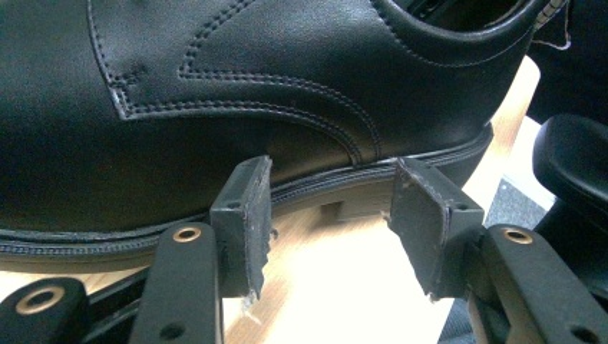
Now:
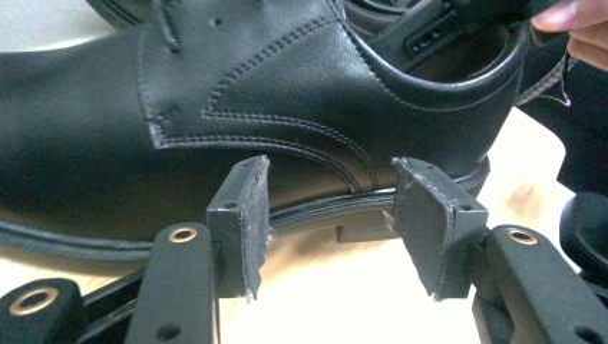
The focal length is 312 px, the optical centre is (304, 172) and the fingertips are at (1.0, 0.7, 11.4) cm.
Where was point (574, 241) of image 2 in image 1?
[547, 165]
